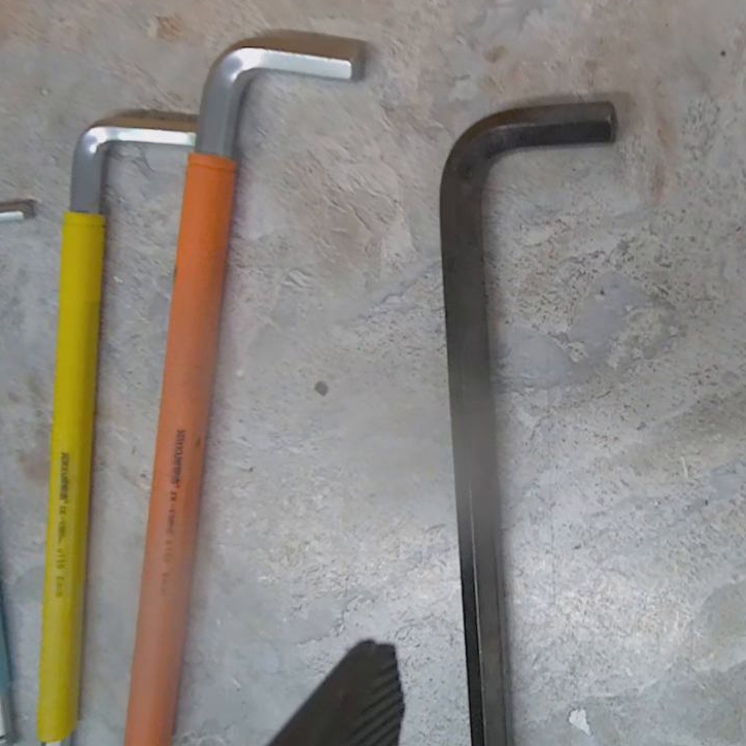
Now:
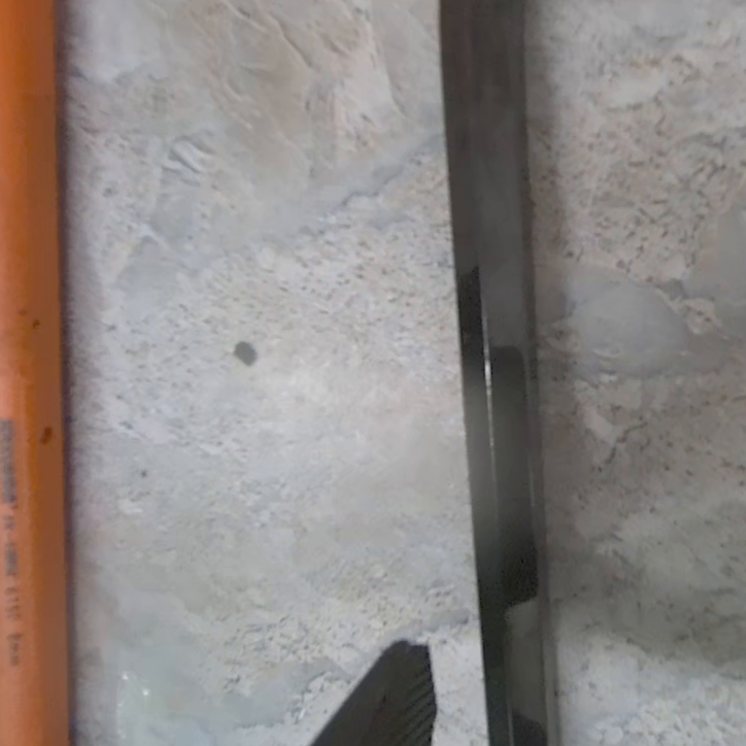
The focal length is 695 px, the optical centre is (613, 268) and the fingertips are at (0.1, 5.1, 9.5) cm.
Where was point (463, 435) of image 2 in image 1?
[449, 430]
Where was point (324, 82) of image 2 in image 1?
[375, 237]
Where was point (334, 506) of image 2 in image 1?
[370, 480]
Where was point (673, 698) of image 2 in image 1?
[574, 588]
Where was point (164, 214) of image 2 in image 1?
[280, 311]
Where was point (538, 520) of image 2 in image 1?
[494, 478]
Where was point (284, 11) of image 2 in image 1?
[356, 202]
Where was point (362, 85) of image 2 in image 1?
[396, 237]
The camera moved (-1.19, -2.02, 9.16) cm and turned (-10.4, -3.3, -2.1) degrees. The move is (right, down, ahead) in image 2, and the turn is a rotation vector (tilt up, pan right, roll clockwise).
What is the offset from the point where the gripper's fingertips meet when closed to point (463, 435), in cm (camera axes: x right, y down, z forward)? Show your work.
Match in image 1: (449, 430)
Lens distortion: small
With the camera's turn undone = (449, 430) rotated by (10.4, 3.3, 2.1) degrees = (491, 295)
Parallax in y = 295 - 435 = -140 px
Pixels from centre = 295 - 268 = 27 px
Depth = (focal length × move down - pixels from centre × move ahead) / parallax = (695 × (-2.02) - 27 × 9.16) / (-140) = (-1403.9 - 247.32) / (-140) = -1651.22 / (-140) = 11.8 cm
Right of the camera = (x - centre x) × depth / focal length = (463 - 613) × 11.8 / 695 = -2.5 cm
Down from the camera = (y - centre y) × depth / focal length = (435 - 268) × 11.8 / 695 = 2.8 cm
From the fingertips = (right, down, depth) - fingertips = (-2.5, 2.8, 11.8) - (0.1, 5.1, 9.5) = (-2.6, -2.3, 2.3) cm
If I closed now, would that point be between the fingertips? no
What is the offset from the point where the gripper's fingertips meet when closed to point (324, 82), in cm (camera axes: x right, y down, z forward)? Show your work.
Match in image 1: (375, 237)
Lens distortion: small
With the camera's turn undone = (375, 237) rotated by (10.4, 3.3, 2.1) degrees = (417, 102)
Parallax in x = 417 - 324 = 93 px
Pixels from centre = 417 - 613 = -196 px
Depth = (focal length × move right - pixels from centre × move ahead) / parallax = (695 × (-1.19) - (-196) × 9.16) / 93 = (-827.05 - (-1795.36)) / 93 = 968.31 / 93 = 10.4 cm
Right of the camera ≈ -4.4 cm
Down from the camera ≈ -2.6 cm
From the fingertips = (right, down, depth) - fingertips = (-4.4, -2.6, 10.4) - (0.1, 5.1, 9.5) = (-4.5, -7.7, 0.9) cm
If I closed now, would that point be between the fingertips? no
